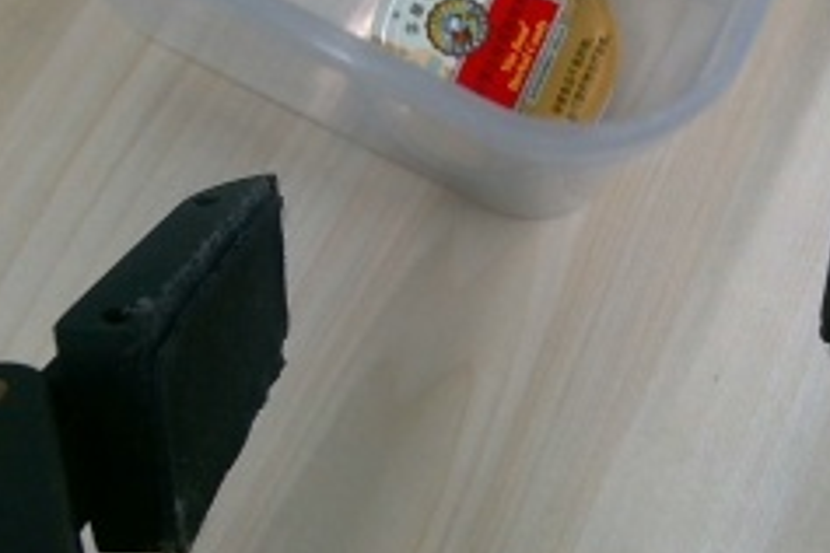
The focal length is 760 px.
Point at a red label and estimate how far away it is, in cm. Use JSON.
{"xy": [499, 64], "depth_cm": 21.1}
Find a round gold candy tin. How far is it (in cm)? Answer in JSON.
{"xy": [499, 19], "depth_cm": 21.4}
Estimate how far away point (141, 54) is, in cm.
23.8
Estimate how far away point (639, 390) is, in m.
0.218
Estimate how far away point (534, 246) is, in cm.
22.7
